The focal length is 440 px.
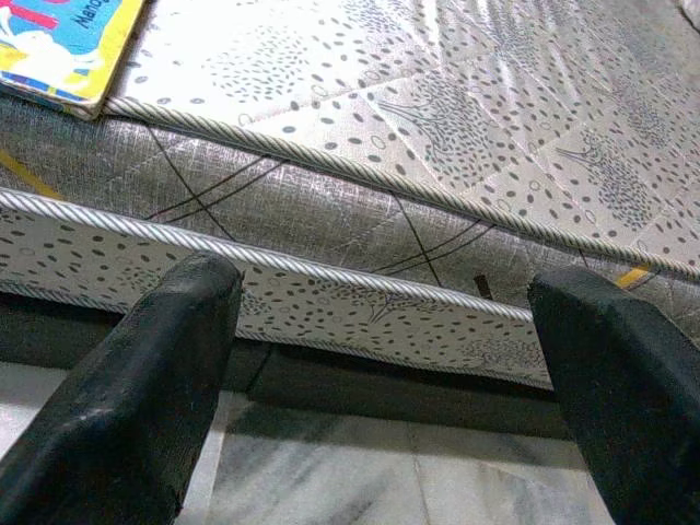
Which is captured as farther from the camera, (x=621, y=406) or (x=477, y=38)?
(x=477, y=38)

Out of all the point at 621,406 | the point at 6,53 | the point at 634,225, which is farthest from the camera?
the point at 634,225

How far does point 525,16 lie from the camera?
49.6cm

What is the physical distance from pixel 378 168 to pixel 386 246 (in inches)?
2.05

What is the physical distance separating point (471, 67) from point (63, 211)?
345mm

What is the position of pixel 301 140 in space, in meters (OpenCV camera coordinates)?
(-0.031, -0.075, 0.280)

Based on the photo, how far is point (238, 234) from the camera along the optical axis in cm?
28.9

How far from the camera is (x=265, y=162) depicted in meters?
0.27

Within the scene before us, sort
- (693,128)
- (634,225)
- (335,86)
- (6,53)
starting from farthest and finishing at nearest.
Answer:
(693,128) > (634,225) > (335,86) > (6,53)

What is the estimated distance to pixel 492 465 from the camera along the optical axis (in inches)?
27.35

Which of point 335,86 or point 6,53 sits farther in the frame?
point 335,86

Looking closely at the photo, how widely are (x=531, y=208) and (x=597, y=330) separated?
27.4 centimetres

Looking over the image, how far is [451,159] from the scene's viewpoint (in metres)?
0.32

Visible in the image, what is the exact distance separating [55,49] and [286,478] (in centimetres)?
53.3

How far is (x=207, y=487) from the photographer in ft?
1.78

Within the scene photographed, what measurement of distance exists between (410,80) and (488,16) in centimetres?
18.4

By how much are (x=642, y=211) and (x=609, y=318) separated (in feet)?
1.24

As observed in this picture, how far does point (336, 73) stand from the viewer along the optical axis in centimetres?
32.4

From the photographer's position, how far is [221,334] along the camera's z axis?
0.283ft

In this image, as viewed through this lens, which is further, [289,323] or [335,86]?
[289,323]

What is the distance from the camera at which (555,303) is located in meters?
0.09

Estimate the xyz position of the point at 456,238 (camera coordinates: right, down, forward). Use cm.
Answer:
(7.3, -1.4, 30.6)

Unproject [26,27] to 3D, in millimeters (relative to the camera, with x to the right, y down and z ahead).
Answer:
(-169, -121, 230)
